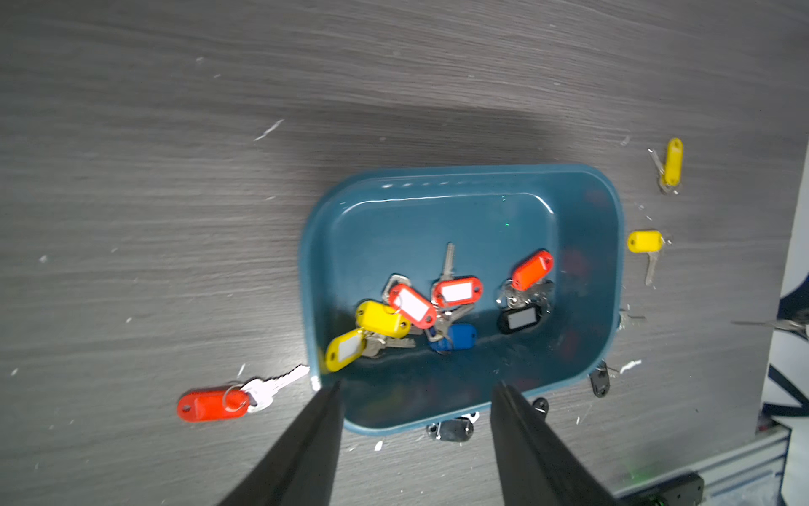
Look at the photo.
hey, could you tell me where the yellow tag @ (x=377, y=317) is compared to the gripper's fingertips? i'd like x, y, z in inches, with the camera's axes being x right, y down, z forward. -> (-1.0, 0.1, 5.3)
